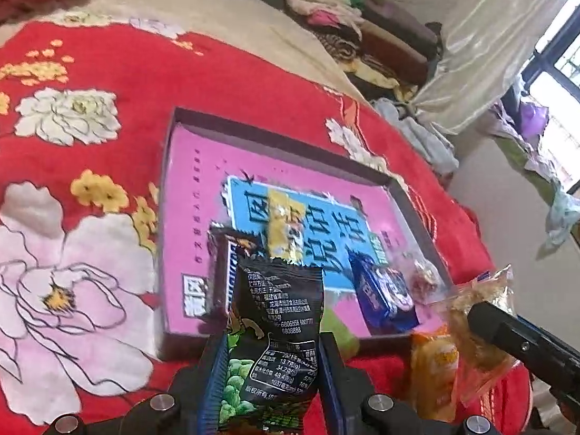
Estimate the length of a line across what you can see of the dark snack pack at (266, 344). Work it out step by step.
Physical span ≈ 3.0 cm
Edge pixels: (227, 341), (316, 349)
Span in pixels = sqrt((316 - 227)^2 + (349 - 341)^2) = 89 px
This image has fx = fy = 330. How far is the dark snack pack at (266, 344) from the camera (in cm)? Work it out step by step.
Distance from the camera = focal length * physical span / span in pixels = 330 * 3.0 / 89 = 11.1 cm
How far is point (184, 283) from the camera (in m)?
0.210
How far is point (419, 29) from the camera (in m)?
1.464
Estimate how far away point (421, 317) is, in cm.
30.6
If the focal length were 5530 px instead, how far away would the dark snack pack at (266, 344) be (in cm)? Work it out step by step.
Distance from the camera = focal length * physical span / span in pixels = 5530 * 3.0 / 89 = 186.4 cm
